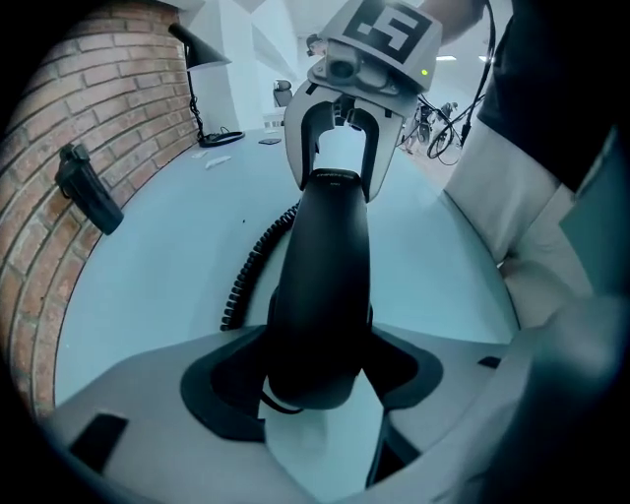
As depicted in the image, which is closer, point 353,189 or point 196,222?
point 353,189

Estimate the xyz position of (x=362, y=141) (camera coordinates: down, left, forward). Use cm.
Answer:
(-35.5, -15.9, 40.2)

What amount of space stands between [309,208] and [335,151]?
11.96 inches

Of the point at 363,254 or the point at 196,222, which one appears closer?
the point at 363,254

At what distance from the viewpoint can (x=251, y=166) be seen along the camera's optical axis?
10.59 inches

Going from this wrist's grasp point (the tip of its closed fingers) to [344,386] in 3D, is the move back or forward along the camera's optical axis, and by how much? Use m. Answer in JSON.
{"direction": "back", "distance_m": 0.034}

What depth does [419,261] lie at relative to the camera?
0.477 feet

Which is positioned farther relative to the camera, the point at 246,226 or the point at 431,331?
the point at 246,226

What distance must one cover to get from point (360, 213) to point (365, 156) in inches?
2.57

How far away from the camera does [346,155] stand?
1.028ft

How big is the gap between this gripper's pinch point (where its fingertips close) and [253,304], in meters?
0.06

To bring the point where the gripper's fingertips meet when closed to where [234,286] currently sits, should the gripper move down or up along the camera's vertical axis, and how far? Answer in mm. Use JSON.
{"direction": "up", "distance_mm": 21}

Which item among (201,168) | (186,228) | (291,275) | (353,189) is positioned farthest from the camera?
(201,168)

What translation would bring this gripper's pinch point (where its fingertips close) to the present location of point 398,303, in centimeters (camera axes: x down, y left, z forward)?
(-0.6, -6.8, 0.9)

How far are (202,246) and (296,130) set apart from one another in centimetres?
16.4

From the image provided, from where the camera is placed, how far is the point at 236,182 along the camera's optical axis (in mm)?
233

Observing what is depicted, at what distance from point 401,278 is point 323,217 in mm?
98

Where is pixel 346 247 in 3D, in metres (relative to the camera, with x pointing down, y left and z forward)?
(-0.002, -0.024, 0.107)

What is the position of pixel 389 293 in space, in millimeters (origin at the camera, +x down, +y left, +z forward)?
(39, -69, 124)

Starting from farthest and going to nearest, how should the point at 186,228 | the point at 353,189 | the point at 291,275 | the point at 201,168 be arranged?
the point at 201,168
the point at 186,228
the point at 353,189
the point at 291,275

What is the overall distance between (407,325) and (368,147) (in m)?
0.17

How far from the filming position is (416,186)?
24.6 centimetres

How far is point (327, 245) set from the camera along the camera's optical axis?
0.352ft

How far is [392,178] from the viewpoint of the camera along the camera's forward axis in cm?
25.5

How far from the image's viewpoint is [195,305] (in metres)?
0.11

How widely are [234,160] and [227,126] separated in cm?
48.2

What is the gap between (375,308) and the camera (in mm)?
117
